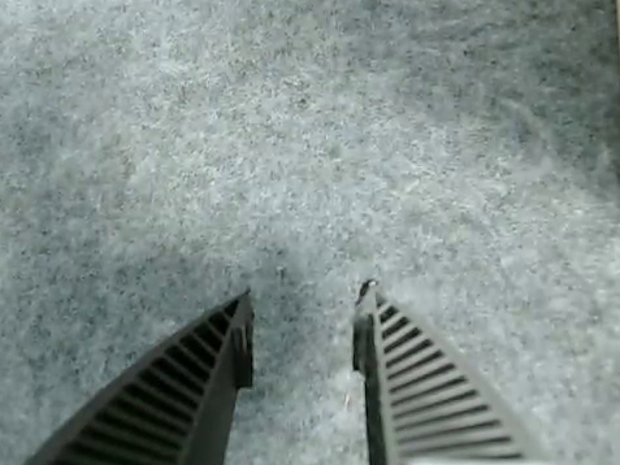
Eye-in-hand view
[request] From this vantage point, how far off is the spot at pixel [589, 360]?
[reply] 14.1 centimetres
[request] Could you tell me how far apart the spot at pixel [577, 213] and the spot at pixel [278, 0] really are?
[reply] 10.4 centimetres
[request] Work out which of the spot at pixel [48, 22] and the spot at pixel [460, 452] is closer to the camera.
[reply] the spot at pixel [460, 452]
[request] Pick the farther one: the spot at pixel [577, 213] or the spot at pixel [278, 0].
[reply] the spot at pixel [278, 0]
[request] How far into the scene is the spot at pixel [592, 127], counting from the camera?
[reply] 15.3 centimetres
